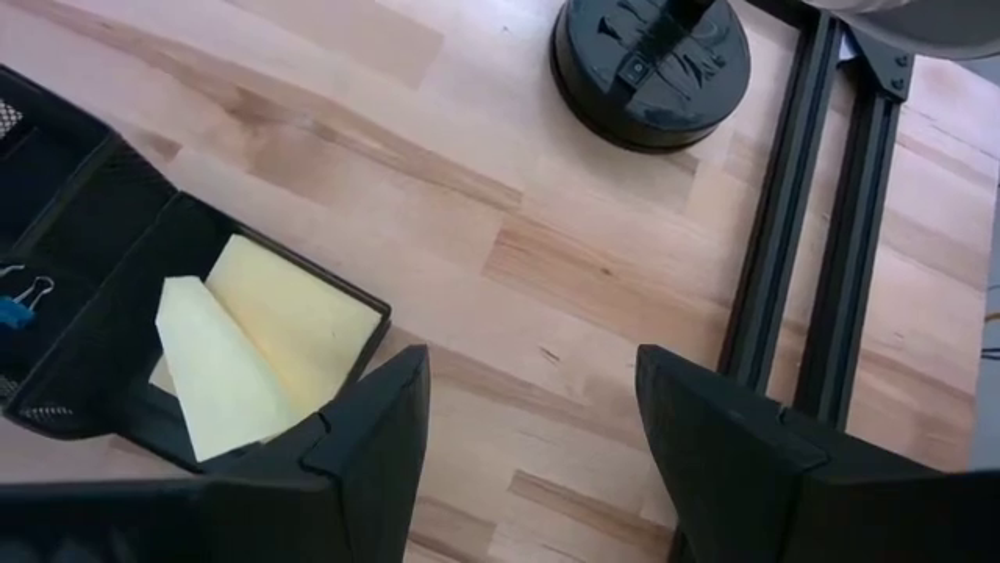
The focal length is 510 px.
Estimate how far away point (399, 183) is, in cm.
28.7
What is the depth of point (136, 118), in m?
0.264
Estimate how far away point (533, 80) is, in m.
0.319
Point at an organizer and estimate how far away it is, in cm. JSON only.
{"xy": [102, 227], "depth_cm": 18.1}
